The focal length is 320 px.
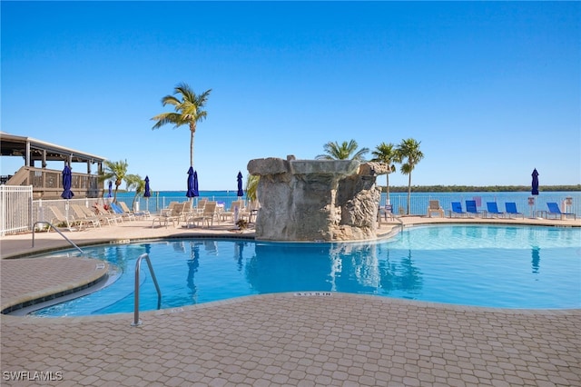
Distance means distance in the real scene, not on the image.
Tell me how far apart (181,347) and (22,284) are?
13.8 feet

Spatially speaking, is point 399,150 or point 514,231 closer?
point 514,231

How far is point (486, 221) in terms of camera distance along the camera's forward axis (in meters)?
16.5

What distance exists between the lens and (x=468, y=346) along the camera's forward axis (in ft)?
10.2

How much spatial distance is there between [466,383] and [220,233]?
10.9 meters

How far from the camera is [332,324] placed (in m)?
3.69

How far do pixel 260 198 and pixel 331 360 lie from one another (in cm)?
848

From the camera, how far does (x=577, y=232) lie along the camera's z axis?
543 inches

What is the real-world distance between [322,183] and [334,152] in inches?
428

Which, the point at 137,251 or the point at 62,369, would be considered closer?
the point at 62,369

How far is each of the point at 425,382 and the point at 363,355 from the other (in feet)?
1.88

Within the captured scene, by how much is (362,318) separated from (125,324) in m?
2.78

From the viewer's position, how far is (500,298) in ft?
18.9

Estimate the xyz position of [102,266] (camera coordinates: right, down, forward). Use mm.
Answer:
(-4081, 1583, 6949)

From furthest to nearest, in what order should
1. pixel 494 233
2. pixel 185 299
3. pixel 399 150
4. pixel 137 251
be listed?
pixel 399 150
pixel 494 233
pixel 137 251
pixel 185 299

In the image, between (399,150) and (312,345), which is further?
(399,150)

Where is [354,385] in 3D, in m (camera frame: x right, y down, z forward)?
(0.49, 1.47, 2.45)

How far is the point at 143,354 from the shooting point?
2973 mm

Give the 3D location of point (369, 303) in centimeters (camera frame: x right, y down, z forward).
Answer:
(109, 153, 445)

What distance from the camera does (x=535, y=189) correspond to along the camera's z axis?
57.9 ft

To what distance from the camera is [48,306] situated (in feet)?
16.5

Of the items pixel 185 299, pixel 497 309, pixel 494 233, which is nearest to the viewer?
pixel 497 309

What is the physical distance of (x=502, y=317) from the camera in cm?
389
